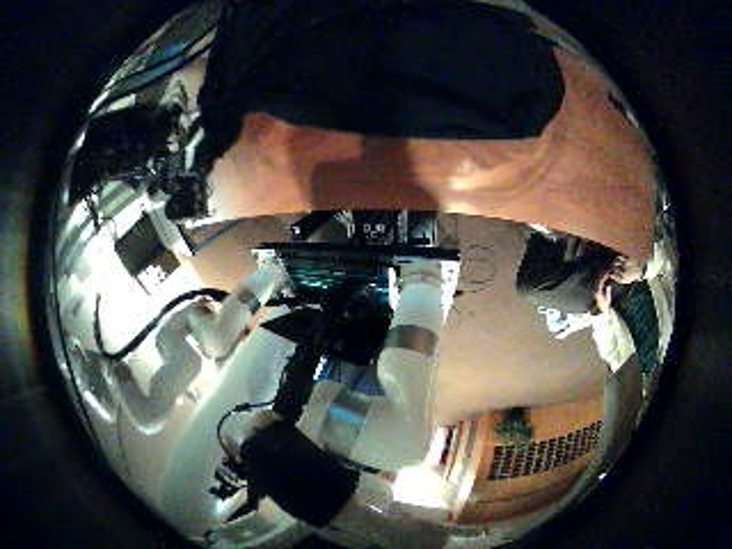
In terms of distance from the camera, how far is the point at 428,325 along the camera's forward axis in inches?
10.06

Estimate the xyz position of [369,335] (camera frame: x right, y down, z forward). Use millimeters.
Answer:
(24, 180, 457)

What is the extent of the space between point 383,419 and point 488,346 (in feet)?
6.186

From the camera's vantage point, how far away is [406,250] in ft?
1.133

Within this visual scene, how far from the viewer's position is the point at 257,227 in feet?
5.272

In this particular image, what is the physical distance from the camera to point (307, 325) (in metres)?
0.503

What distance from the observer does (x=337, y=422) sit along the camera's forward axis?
0.165 meters

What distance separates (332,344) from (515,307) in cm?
144.4

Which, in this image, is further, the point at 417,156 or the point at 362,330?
the point at 362,330

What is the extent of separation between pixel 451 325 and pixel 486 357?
744mm

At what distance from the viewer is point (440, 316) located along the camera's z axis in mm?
287

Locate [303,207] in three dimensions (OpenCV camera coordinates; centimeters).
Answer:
(-10.1, -11.1, 28.5)

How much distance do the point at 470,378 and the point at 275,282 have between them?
2.727 metres

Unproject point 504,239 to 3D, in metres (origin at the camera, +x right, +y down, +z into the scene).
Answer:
(0.863, -0.186, 0.835)

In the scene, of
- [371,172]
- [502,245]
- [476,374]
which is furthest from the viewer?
[476,374]

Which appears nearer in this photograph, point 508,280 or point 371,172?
point 371,172

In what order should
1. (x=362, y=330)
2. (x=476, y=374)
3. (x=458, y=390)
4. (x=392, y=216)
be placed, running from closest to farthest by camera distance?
(x=392, y=216) < (x=362, y=330) < (x=476, y=374) < (x=458, y=390)

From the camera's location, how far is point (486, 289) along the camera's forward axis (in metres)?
1.075

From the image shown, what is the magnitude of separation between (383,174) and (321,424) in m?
0.325

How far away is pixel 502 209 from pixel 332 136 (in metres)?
0.238

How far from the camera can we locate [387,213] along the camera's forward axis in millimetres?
414

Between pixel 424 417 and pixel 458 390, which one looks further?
pixel 458 390

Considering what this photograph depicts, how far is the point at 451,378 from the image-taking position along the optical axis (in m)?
2.064
